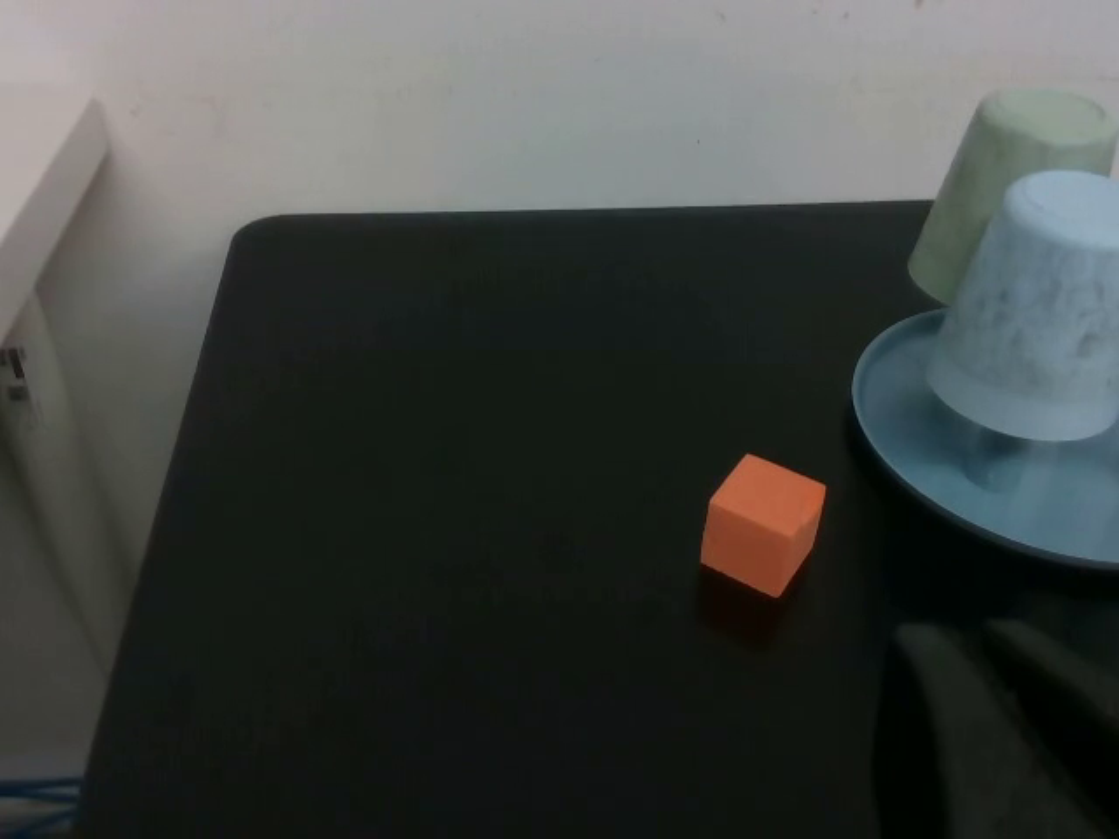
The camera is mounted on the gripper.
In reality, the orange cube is 5 cm wide.
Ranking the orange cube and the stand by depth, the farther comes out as the stand.
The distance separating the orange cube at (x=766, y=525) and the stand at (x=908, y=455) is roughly 12 cm.
